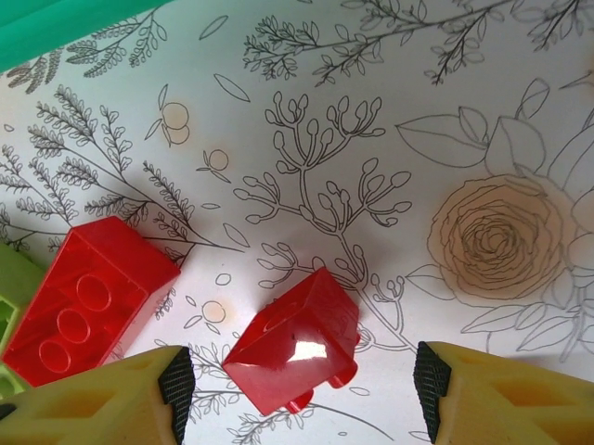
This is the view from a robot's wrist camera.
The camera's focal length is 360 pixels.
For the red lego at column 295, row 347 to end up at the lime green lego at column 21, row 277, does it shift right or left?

Left

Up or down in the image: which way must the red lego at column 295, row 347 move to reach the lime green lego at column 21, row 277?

Up

